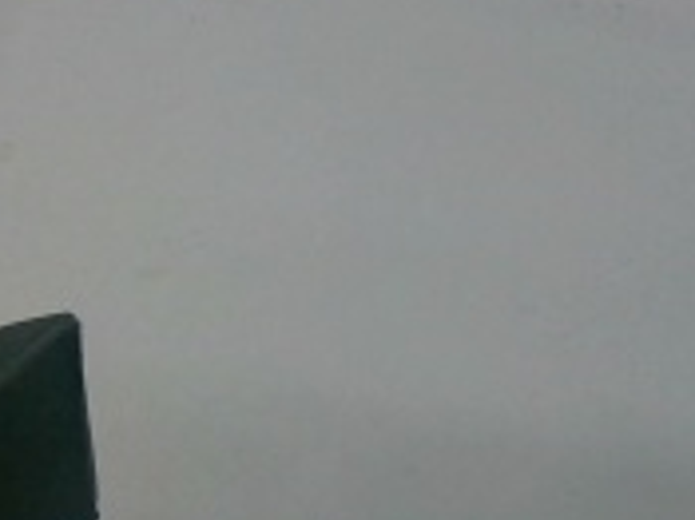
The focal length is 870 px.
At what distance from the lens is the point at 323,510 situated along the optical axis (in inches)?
5.89

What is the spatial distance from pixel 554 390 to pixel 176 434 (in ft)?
0.23

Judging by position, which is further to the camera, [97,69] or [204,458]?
[97,69]

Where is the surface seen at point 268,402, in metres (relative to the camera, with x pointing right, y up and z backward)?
(-0.015, -0.027, -0.165)

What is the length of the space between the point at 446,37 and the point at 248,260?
3.56 inches

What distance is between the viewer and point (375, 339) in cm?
17.2

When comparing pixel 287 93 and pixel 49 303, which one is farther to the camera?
pixel 287 93

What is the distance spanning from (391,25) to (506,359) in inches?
4.43

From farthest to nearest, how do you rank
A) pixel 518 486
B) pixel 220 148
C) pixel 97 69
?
pixel 97 69 > pixel 220 148 > pixel 518 486

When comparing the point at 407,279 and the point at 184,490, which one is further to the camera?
the point at 407,279

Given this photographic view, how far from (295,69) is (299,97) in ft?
0.04

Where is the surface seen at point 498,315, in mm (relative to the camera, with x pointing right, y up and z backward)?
(31, -11, -174)

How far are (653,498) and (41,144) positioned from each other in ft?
0.53

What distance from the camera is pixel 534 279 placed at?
0.587 feet

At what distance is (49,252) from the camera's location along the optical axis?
19.4 centimetres

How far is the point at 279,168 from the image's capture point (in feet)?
0.68

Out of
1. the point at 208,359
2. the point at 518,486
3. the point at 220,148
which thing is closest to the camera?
the point at 518,486

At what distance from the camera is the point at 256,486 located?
0.15m

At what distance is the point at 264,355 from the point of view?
17.2 centimetres

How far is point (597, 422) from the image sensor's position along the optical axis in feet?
0.51

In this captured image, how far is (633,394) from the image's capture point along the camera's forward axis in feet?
0.52

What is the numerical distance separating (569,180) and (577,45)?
52mm

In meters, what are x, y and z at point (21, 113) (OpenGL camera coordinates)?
(-0.081, 0.037, -0.226)
